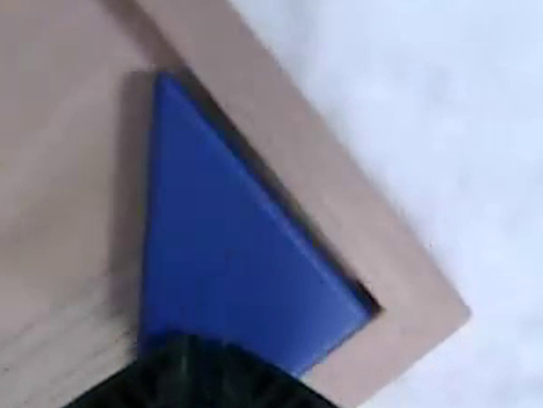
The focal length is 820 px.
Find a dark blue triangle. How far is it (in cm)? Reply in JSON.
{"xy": [234, 273], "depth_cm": 12.2}
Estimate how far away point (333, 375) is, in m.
0.129
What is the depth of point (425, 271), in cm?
12.5
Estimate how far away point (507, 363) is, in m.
0.130
